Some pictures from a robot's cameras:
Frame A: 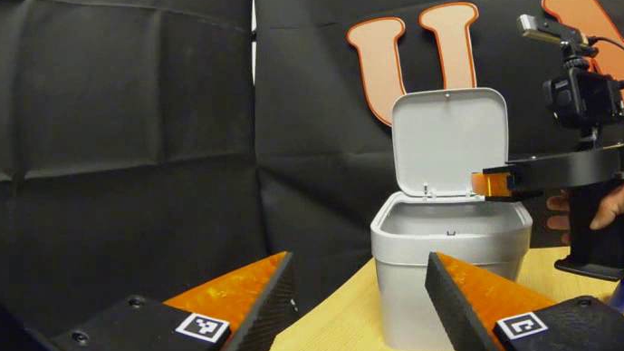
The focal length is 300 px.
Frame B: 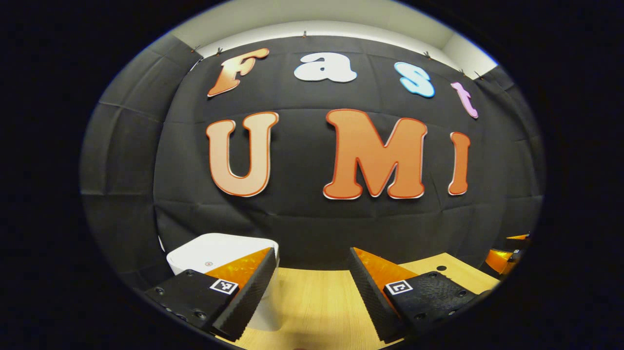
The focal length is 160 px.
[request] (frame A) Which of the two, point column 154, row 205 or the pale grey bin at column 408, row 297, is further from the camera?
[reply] Point column 154, row 205
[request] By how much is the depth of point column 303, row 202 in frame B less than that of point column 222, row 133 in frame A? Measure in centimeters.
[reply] 30.8 centimetres
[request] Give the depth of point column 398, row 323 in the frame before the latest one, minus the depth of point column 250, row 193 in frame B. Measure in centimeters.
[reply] -9.4 centimetres
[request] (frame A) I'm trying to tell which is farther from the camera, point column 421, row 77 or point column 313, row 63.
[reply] Point column 313, row 63
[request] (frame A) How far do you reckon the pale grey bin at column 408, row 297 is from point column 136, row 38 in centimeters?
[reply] About 84.6 centimetres
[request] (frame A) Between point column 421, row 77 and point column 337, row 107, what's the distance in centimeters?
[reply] About 25.6 centimetres
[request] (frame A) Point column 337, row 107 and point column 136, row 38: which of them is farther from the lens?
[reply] Point column 337, row 107
